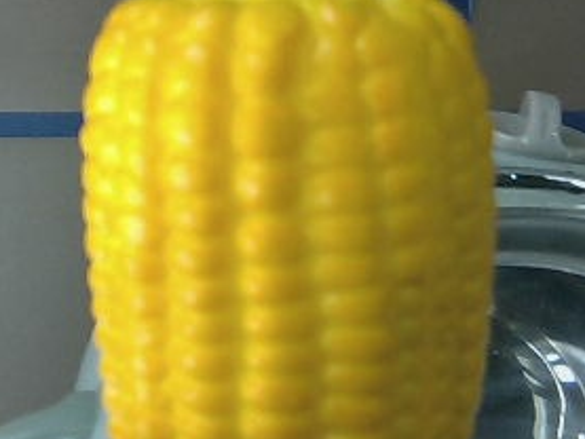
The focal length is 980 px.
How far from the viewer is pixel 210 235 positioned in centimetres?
10.4

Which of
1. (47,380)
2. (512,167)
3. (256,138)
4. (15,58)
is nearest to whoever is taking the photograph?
(256,138)

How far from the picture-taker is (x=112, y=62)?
0.109 metres

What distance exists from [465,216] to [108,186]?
40mm

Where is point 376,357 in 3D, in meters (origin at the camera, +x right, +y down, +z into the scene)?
(0.009, 0.015, 0.108)

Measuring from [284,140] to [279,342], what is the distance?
0.022 meters

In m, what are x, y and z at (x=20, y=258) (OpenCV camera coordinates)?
(-0.107, 0.016, 0.381)

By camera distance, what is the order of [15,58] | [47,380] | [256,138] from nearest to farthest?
[256,138], [15,58], [47,380]

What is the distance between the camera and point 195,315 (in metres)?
0.107

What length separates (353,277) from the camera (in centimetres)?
10.5

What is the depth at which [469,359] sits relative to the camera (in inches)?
4.70

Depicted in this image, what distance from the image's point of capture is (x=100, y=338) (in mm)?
119

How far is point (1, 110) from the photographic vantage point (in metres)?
0.365

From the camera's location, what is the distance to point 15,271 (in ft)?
1.253

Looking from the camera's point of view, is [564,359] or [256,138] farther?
[564,359]

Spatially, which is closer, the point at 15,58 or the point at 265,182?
the point at 265,182

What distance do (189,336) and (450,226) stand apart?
0.103ft

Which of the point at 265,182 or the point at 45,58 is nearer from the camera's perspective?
the point at 265,182

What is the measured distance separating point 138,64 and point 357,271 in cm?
3.3

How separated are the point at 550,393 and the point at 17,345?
0.206m

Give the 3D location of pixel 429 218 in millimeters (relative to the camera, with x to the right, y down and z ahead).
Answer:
(15, 0, 108)

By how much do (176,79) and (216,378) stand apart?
0.033 meters

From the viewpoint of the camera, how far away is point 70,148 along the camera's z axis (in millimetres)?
372
